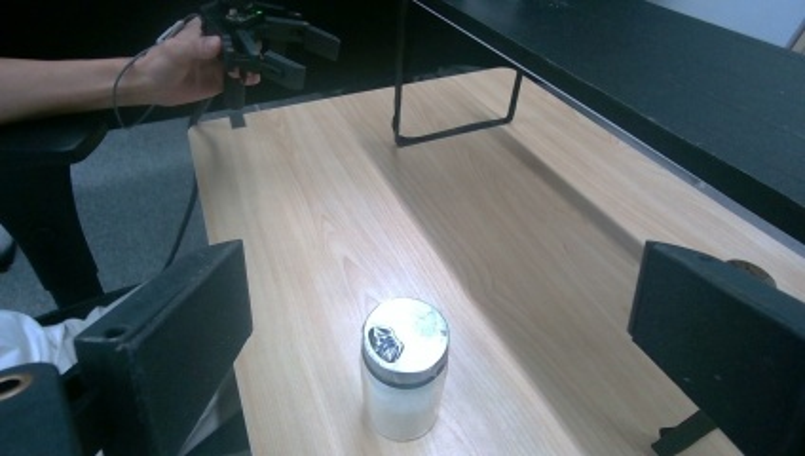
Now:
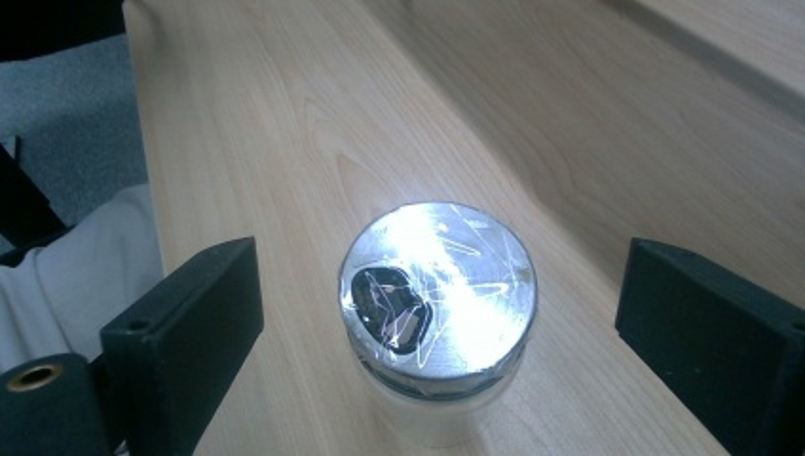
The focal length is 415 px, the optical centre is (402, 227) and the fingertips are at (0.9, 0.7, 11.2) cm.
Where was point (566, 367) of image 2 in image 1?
[479, 399]
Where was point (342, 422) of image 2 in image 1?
[344, 427]
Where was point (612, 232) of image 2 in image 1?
[514, 320]
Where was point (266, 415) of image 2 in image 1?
[296, 420]
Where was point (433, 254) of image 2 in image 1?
[405, 322]
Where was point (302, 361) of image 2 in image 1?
[319, 389]
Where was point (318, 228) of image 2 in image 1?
[330, 307]
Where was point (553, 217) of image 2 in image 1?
[479, 308]
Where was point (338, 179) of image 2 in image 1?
[344, 274]
